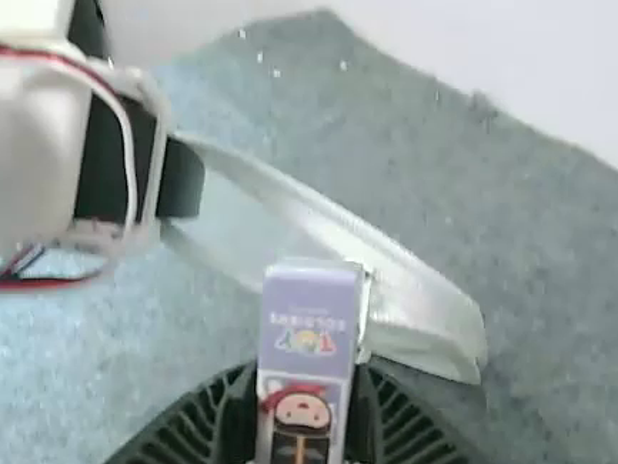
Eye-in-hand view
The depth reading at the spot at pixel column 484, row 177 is 52cm.
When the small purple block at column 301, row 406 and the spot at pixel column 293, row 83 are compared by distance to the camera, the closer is the small purple block at column 301, row 406.
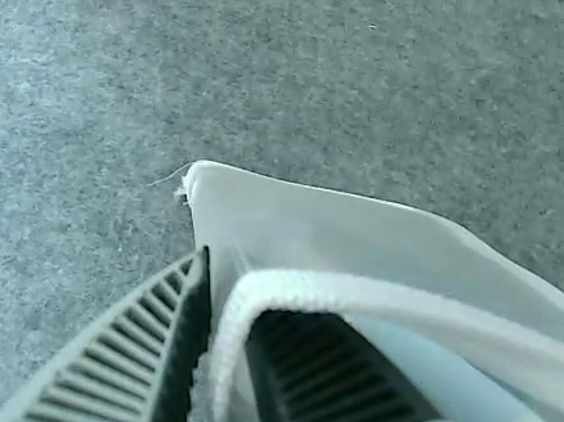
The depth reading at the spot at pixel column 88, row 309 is 29cm.
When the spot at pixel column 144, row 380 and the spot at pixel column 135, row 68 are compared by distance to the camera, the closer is the spot at pixel column 144, row 380.
